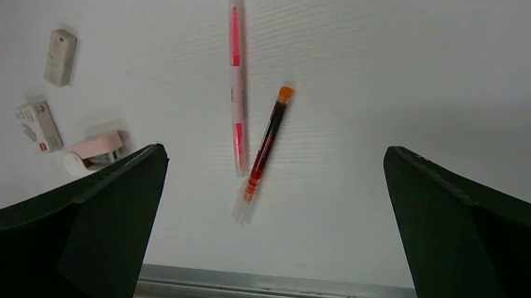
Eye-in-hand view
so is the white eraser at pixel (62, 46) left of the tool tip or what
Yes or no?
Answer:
yes
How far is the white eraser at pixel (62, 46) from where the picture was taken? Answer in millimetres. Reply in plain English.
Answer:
About 341 mm.
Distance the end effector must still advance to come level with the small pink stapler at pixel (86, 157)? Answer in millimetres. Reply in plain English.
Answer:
Around 110 mm forward.
